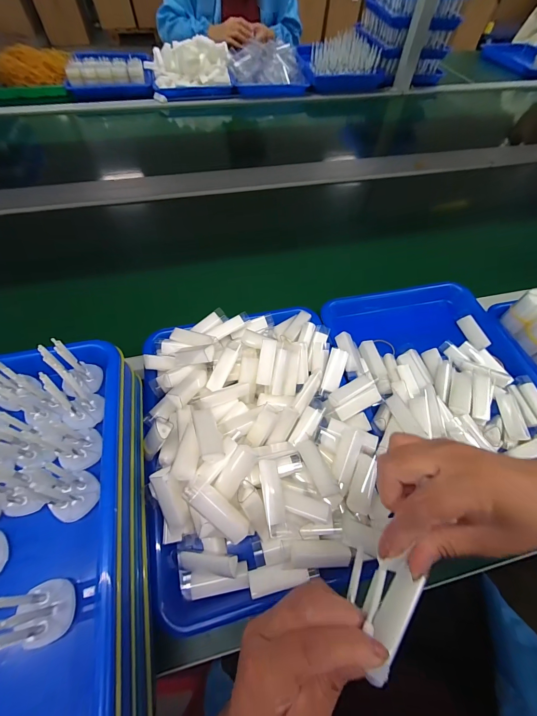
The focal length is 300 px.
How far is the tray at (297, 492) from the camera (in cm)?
33.8
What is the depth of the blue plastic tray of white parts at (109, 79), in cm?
90.8
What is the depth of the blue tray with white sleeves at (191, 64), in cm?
92.6
